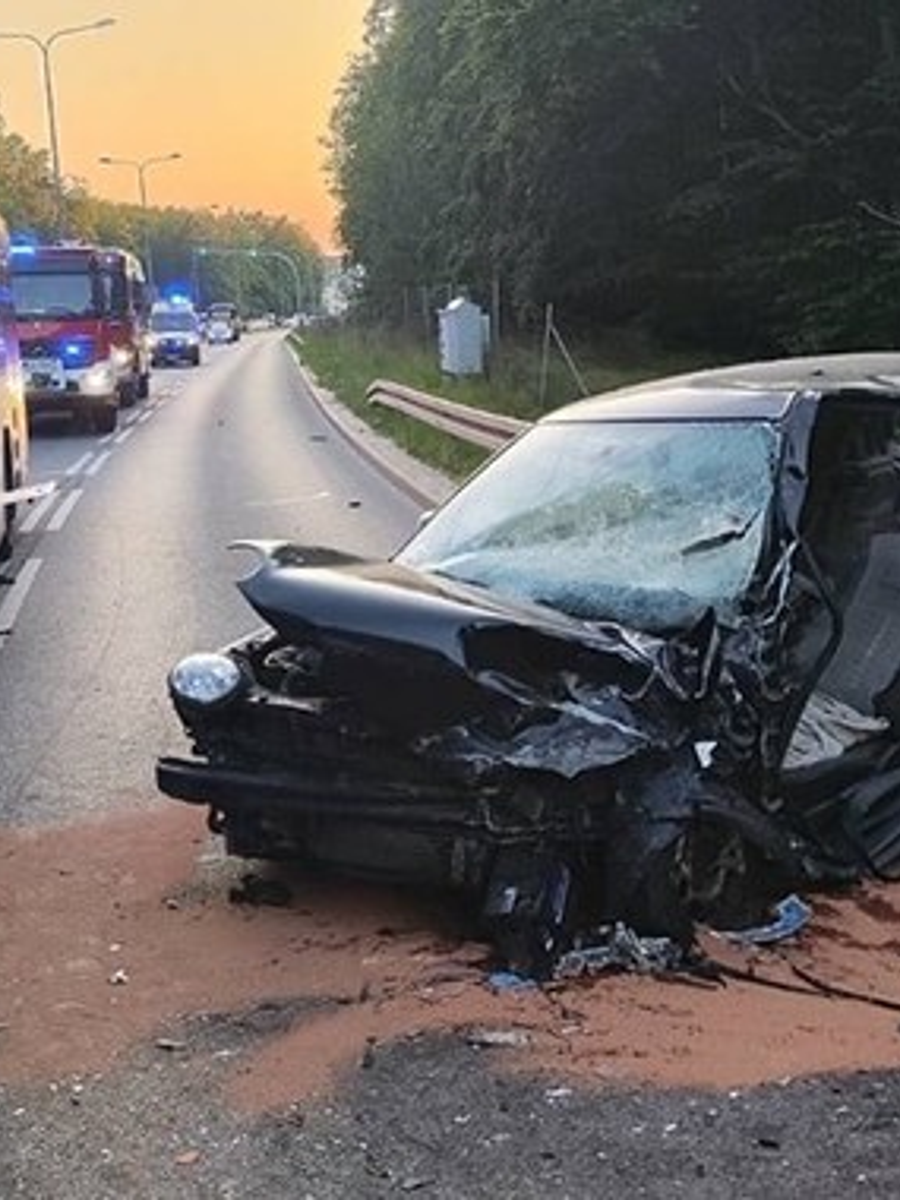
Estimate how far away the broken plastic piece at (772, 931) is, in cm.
478.1
